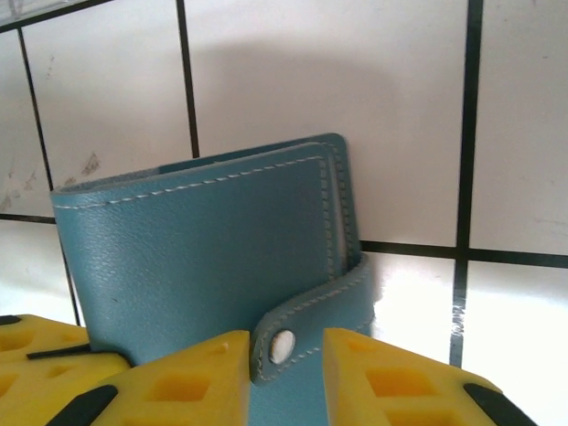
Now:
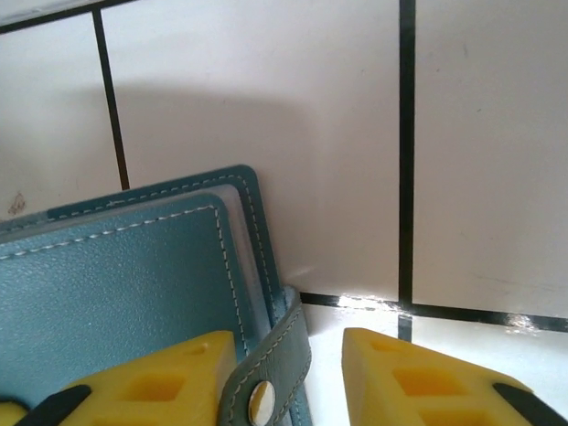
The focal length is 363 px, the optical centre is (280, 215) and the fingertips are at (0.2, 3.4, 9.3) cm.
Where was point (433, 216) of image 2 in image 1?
[493, 163]
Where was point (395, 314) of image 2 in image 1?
[452, 259]
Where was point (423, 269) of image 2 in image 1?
[482, 215]
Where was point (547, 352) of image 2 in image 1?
out of view
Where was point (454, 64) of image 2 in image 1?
[521, 14]
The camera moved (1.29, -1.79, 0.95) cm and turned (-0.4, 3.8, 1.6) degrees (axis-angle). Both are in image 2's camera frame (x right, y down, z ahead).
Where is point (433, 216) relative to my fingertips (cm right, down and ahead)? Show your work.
Match in image 1: (493, 163)
Lens distortion: small
Without the rotation = (493, 163) rotated by (0.4, -3.8, -1.6) degrees = (461, 157)
Parallax in y = 157 - 216 = -59 px
Pixels from centre = 157 - 215 = -58 px
Depth = (focal length * move down - pixels from centre * move ahead) / parallax = (363 * (-1.79) - (-58) * 0.95) / (-59) = (-649.77 - (-55.1)) / (-59) = -594.67 / (-59) = 10.1 cm
Right of the camera = (x - centre x) * depth / focal length = (433 - 280) * 10.1 / 363 = 4.3 cm
Down from the camera = (y - centre y) * depth / focal length = (216 - 215) * 10.1 / 363 = 0.0 cm
From the fingertips = (right, down, depth) - fingertips = (4.3, 0.0, 10.1) - (0.2, 3.4, 9.3) = (4.1, -3.4, 0.8) cm
Between the fingers? no
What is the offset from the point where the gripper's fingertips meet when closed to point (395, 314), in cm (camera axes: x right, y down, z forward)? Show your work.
Match in image 1: (452, 259)
Lens distortion: small
Without the rotation = (452, 259) rotated by (0.4, -3.8, -1.6) degrees = (424, 251)
Parallax in y = 251 - 314 = -63 px
Pixels from centre = 251 - 215 = 36 px
Depth = (focal length * move down - pixels from centre * move ahead) / parallax = (363 * (-1.79) - 36 * 0.95) / (-63) = (-649.77 - 34.2) / (-63) = -683.97 / (-63) = 10.9 cm
Right of the camera = (x - centre x) * depth / focal length = (395 - 280) * 10.9 / 363 = 3.5 cm
Down from the camera = (y - centre y) * depth / focal length = (314 - 215) * 10.9 / 363 = 3.0 cm
From the fingertips = (right, down, depth) - fingertips = (3.5, 3.0, 10.9) - (0.2, 3.4, 9.3) = (3.3, -0.4, 1.6) cm
Between the fingers? no
